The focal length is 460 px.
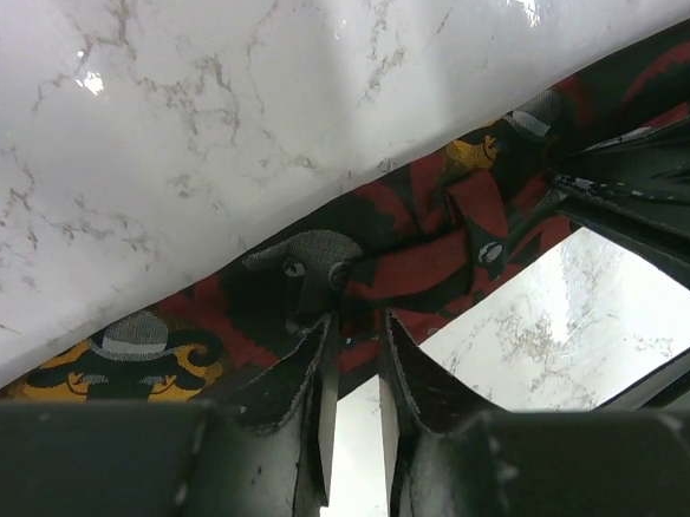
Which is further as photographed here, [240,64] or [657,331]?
[657,331]

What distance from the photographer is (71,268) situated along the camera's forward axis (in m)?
0.125

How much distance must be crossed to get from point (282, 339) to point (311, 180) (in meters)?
0.052

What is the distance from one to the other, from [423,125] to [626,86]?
0.247ft

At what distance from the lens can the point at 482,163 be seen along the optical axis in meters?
0.147

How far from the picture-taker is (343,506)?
0.684 ft

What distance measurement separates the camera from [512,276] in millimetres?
175

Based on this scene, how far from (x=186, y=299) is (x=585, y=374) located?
7.99 inches

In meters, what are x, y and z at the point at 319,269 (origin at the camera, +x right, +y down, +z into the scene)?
(-0.008, 0.003, 0.143)

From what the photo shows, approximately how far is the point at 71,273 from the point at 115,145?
3.7 centimetres

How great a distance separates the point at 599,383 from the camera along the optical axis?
0.795 ft

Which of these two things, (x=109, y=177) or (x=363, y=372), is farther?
(x=363, y=372)

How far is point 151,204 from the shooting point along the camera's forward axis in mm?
125

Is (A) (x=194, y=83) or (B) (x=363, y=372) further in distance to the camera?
(B) (x=363, y=372)

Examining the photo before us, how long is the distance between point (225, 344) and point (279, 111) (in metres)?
0.071

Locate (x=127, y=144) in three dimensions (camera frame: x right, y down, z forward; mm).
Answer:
(-54, -28, 117)

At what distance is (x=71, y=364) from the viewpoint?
0.432ft

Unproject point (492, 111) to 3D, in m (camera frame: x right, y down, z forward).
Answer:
(0.048, -0.048, 0.149)

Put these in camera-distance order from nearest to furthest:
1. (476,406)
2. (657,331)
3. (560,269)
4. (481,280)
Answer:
(476,406)
(481,280)
(560,269)
(657,331)

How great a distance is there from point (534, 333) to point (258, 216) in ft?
0.453

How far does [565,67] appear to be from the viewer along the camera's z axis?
0.500ft

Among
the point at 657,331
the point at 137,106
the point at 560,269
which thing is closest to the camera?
the point at 137,106

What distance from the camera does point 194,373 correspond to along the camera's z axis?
0.473 ft
